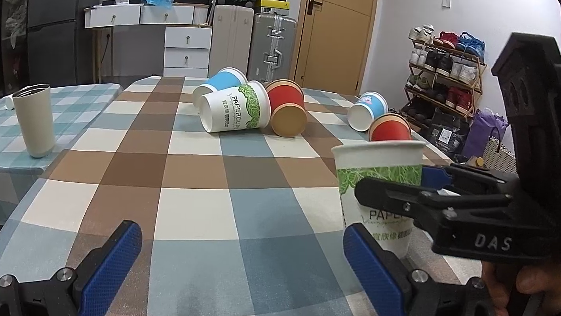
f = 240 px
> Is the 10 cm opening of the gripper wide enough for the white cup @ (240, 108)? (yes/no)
Yes.
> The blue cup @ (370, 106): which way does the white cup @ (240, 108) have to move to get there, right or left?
Right.
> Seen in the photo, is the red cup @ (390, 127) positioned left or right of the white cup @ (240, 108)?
Right.
